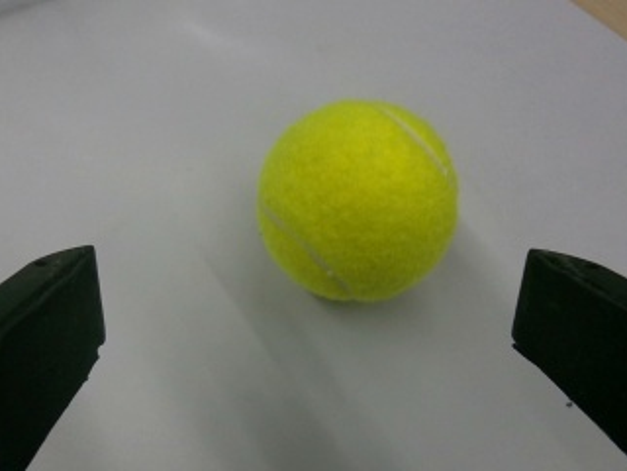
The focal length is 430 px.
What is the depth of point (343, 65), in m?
0.214
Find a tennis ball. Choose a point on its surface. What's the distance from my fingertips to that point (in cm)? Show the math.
Where the fingertips would meet: pixel (305, 260), depth: about 11.2 cm
Tennis ball: pixel (357, 185), depth: about 11.4 cm
Ahead = object depth - fingertip depth = 11.4 - 11.2 = 0.2 cm
Right of the fingertips: about 1.4 cm
Down from the fingertips: about -2.0 cm
Distance = sqrt(ahead^2 + right^2 + down^2) = sqrt(0.2^2 + 1.4^2 + (-2.0)^2) = 2.4 cm
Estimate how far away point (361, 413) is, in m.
0.149
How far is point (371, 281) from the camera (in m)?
0.124
